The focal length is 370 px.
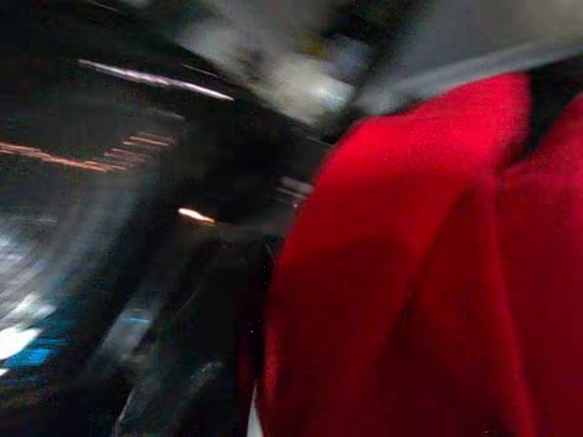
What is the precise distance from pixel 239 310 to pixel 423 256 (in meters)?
0.035

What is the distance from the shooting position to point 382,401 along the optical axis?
6.3 centimetres

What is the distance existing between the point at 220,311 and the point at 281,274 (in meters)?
0.015

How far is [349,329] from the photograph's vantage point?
6.6 cm

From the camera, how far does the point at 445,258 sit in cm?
6.6

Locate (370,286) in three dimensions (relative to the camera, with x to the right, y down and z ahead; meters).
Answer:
(0.013, 0.012, 0.066)

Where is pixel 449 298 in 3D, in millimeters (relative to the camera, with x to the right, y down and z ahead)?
(27, 14, 64)

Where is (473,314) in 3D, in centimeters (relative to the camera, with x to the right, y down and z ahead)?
(3.0, 1.6, 6.2)

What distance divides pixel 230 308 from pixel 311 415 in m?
0.023

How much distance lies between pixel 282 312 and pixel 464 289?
0.033m

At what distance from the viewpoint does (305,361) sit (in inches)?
2.67

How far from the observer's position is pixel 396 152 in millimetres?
76

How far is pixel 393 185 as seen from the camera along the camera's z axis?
0.233ft

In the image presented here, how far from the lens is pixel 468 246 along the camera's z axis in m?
0.065

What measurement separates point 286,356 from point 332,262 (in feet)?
0.065

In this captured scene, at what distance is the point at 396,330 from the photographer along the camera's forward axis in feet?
0.216

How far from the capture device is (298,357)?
0.225 ft
